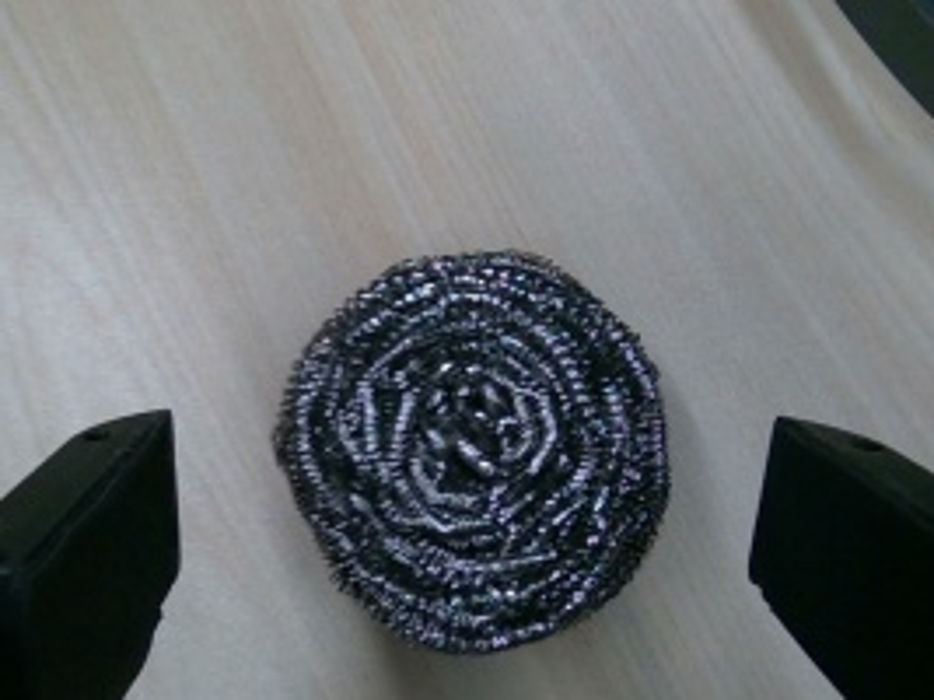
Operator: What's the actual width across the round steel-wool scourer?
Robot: 0.054 m
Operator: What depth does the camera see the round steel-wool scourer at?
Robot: 0.107 m
